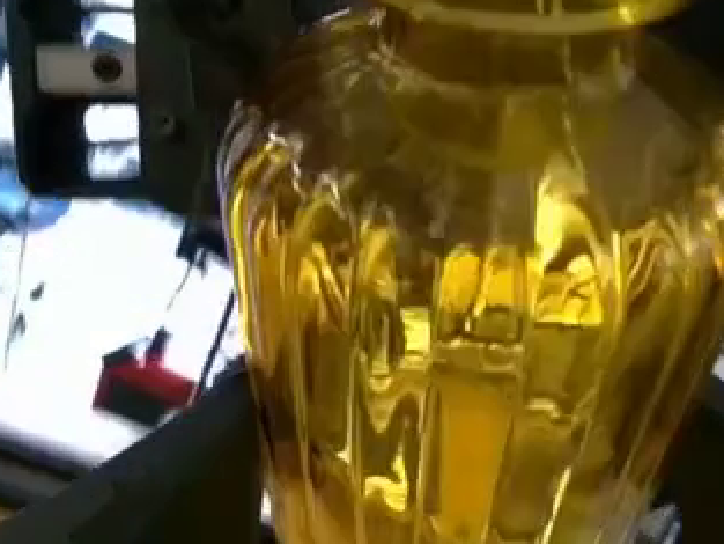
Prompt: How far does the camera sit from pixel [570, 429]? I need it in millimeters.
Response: 78 millimeters

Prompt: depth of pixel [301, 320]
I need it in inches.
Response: 3.1 inches

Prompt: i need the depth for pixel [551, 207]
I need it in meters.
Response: 0.068 meters

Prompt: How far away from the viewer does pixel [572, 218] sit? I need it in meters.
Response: 0.068 meters

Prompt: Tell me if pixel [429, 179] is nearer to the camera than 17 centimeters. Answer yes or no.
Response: yes

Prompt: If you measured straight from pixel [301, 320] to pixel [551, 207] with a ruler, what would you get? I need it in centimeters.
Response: 2.8 centimeters

